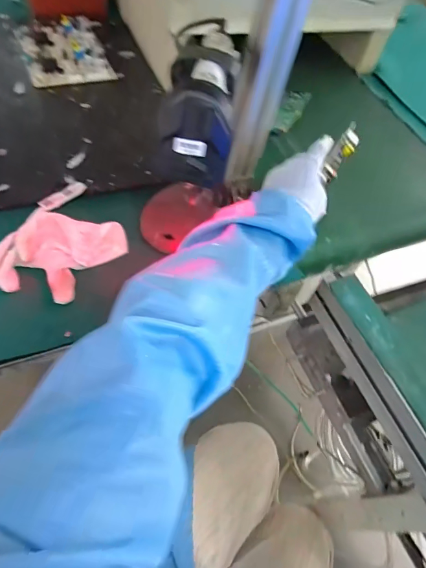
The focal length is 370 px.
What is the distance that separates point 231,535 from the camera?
53.5 centimetres

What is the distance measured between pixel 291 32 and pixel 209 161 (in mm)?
175

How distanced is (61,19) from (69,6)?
49 millimetres

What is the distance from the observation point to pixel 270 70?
0.41m

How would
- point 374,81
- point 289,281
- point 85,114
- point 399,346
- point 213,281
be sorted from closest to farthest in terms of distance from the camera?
point 213,281 < point 399,346 < point 289,281 < point 85,114 < point 374,81

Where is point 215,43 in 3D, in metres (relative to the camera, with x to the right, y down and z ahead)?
(0.002, -0.245, 0.375)

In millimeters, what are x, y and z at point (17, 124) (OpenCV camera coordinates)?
(-297, -243, 561)

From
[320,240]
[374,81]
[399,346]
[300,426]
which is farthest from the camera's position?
[300,426]

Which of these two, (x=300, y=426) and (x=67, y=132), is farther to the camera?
(x=300, y=426)

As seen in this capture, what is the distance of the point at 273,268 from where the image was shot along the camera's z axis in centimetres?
37.5

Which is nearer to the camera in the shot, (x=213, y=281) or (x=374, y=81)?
(x=213, y=281)

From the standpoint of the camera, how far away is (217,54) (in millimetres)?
367

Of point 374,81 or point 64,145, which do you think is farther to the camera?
point 374,81

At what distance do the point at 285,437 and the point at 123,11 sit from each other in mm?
1164

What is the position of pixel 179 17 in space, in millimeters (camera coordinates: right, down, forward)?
(-51, -406, 561)

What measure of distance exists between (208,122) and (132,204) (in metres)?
0.21

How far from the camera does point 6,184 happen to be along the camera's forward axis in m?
0.49

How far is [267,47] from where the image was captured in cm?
38.8

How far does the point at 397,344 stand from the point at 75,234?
395 millimetres

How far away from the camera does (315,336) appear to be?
22.34 inches

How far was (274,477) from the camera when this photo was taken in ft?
2.01

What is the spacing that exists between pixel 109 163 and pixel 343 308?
0.38 m

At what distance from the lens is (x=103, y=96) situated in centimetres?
62.7
